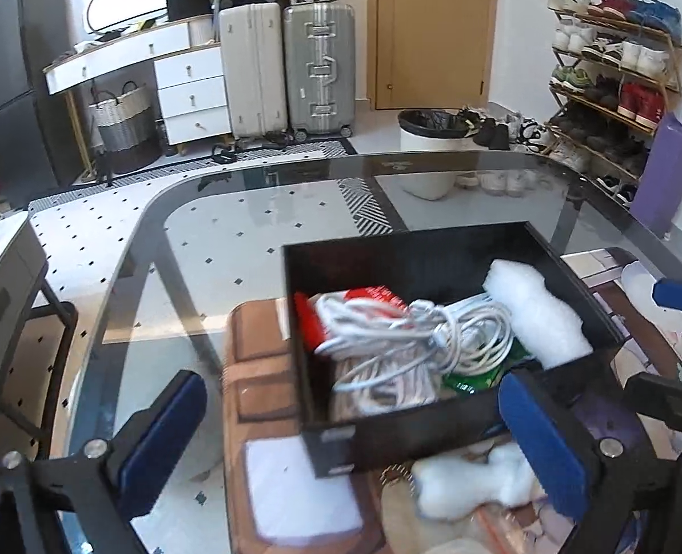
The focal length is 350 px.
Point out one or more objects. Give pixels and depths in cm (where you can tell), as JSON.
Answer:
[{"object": "small plush toy", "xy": [469, 478], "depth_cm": 15.0}, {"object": "red packet", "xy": [378, 294]}, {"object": "black open box", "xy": [413, 266], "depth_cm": 23.4}, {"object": "shoe rack", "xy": [612, 85], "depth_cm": 104.8}, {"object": "bin", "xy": [431, 143]}, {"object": "glass table", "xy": [264, 233]}]

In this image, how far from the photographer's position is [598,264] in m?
0.305

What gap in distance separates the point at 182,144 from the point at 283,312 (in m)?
1.780

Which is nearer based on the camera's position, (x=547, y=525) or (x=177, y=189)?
(x=547, y=525)

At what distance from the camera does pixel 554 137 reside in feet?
5.107

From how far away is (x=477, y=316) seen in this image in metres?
0.180

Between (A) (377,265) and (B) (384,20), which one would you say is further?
(B) (384,20)

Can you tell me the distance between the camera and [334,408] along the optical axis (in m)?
0.165

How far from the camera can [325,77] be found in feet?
5.005

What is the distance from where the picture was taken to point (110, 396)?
209 mm

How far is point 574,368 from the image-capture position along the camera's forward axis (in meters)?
0.142

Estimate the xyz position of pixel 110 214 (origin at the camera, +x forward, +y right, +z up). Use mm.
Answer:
(1290, -1022, 270)

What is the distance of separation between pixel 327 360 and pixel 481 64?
2.663 m

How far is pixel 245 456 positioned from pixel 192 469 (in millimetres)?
36

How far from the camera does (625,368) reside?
0.207 meters

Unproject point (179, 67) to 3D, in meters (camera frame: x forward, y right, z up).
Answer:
(1.358, -0.797, 1.012)

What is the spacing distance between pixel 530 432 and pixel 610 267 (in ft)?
1.079

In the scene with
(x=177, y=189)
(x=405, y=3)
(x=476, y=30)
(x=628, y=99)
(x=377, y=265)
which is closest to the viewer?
(x=377, y=265)
